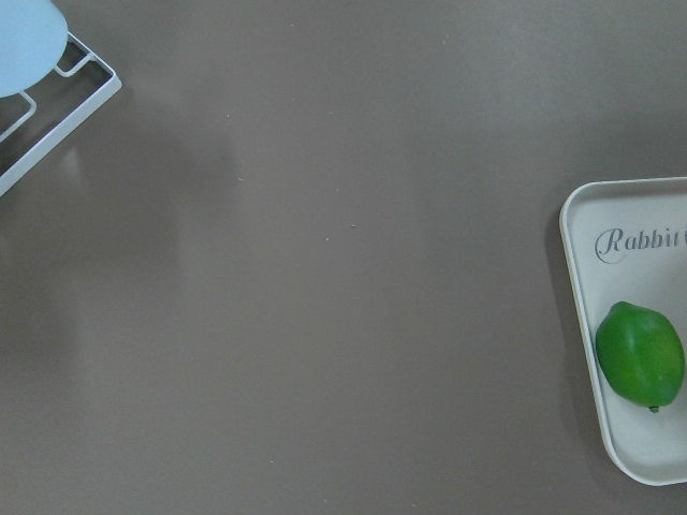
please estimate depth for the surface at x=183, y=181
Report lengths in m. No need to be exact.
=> Roughly 0.37 metres from the viewpoint.
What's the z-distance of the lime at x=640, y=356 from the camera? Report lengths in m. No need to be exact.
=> The lime at x=640, y=356 sits about 0.32 metres away.
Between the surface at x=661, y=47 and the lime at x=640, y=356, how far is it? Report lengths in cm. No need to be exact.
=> Close to 29 centimetres.
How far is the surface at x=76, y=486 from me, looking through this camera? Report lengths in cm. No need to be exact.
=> Maybe 32 centimetres.
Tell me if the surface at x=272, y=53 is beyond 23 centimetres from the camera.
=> Yes.
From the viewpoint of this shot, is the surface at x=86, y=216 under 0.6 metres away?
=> Yes.
